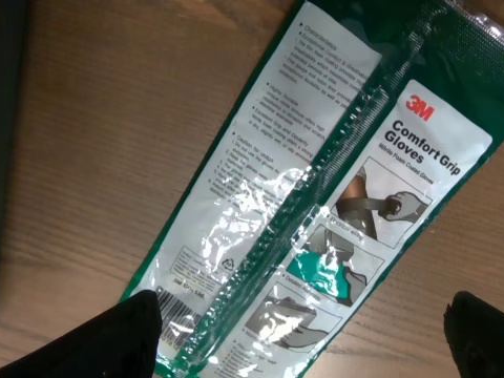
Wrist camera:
How far laterally do the gripper fingers have to travel to be aligned with the package at (395,85)?
Options: left: 5.0 centimetres | right: 5.0 centimetres
right: 5.0 centimetres
Along the gripper's axis, how far is the barcode at (180,318) ahead of the jaws?
Options: 15.9 centimetres | 9.3 centimetres
9.3 centimetres
How far to go forward till I'm level with the package at (395,85)?
Options: 11.4 centimetres | 24.9 centimetres | 118.2 centimetres | 54.3 centimetres
11.4 centimetres
How much up-down offset separates the barcode at (180,318) from the TCP's approach line in the tool frame?
Options: up: 10.3 centimetres | down: 10.3 centimetres
down: 10.3 centimetres
The barcode at (180,318) — left of the gripper or not?
Options: Yes | No
Yes
Tell me the up/down offset of the package at (395,85) relative to the end effector's line of sight in the wrist image.
Options: up: 4.3 centimetres | down: 4.3 centimetres
up: 4.3 centimetres
